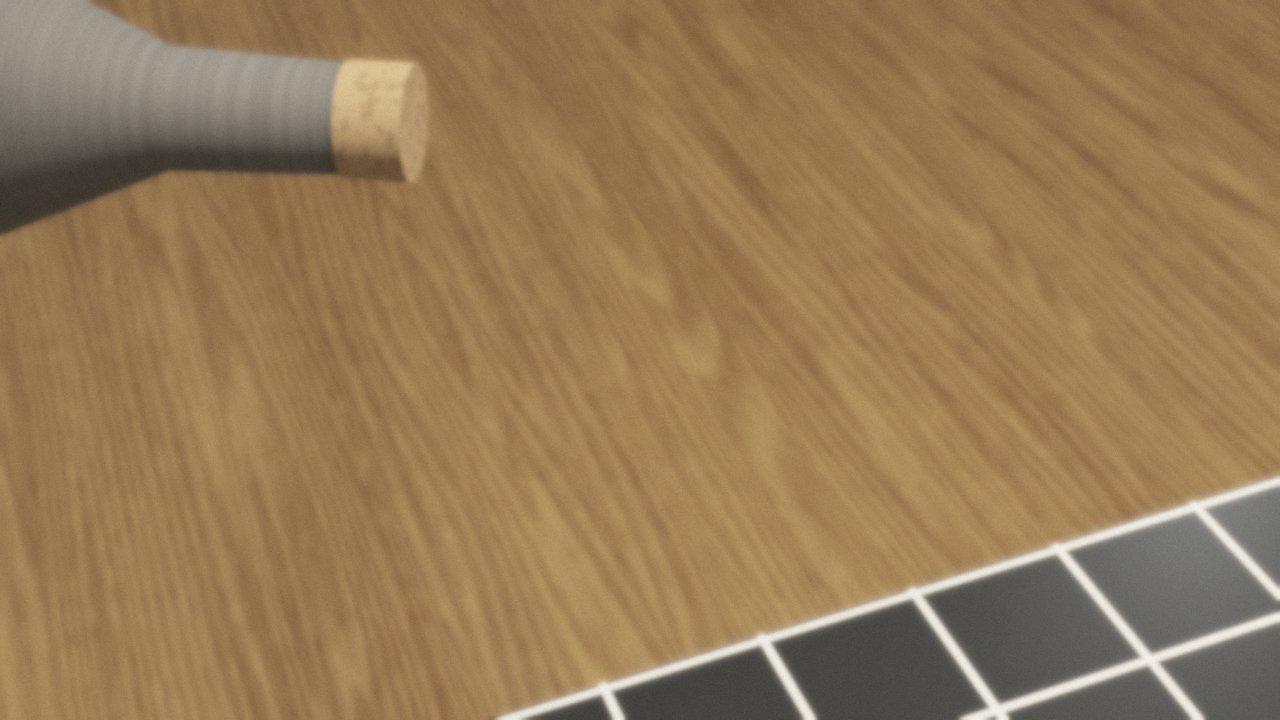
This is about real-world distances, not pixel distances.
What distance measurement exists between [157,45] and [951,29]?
2.530 metres

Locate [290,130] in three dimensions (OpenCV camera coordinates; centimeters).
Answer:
(-8.6, -5.6, 43.8)

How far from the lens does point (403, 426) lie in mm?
2116

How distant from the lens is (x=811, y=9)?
2.932 m

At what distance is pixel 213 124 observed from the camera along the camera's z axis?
0.440 metres

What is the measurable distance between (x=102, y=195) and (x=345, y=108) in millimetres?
73

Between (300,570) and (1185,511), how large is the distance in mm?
1415

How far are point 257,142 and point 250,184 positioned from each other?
7.144 feet

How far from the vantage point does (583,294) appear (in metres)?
2.316

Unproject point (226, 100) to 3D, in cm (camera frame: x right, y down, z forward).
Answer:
(-10.2, -6.4, 43.9)

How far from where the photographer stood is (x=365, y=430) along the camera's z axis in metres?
2.112

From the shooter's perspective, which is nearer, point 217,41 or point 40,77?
point 40,77

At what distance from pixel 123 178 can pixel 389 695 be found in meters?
1.389

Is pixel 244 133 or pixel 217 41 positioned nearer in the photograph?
pixel 244 133

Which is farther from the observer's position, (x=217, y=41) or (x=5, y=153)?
(x=217, y=41)

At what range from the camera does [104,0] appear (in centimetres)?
304.9

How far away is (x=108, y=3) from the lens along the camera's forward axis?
303.9 cm

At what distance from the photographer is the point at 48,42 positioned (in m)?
0.435

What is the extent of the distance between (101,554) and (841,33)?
148.1cm

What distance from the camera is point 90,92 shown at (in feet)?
1.431

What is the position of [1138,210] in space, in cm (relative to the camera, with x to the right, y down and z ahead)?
(67.8, -20.3, 242.7)
